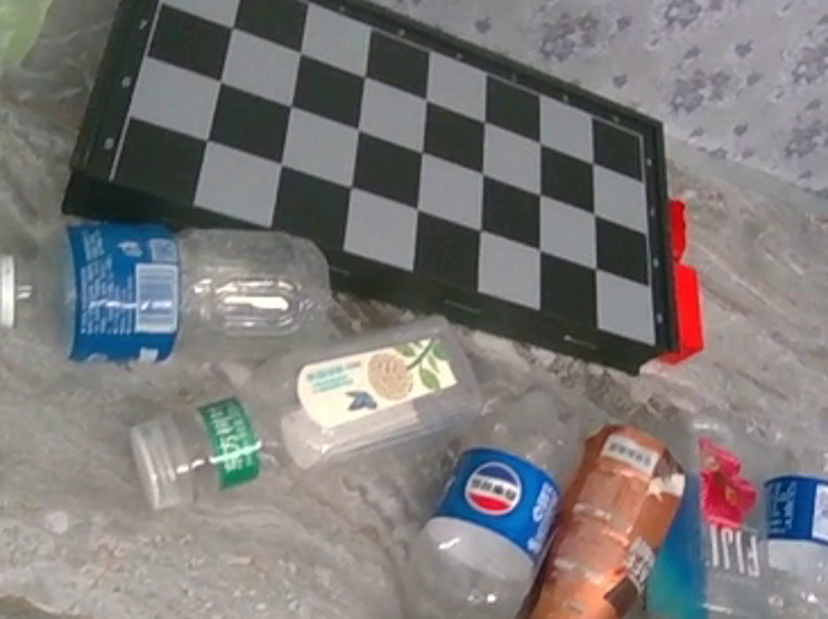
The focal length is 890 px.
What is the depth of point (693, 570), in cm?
47.6
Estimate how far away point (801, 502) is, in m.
0.520
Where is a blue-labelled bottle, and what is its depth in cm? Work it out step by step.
Location: (116, 291)
Edges: (143, 358), (148, 224)
Size in pixels = √((148 - 143)² + (358 - 224)²) = 134 px
Real size ≈ 6.0 cm
Depth = focal length · real size / size in pixels = 890 · 6.0 / 134 = 39.9 cm
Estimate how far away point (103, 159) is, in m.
0.426
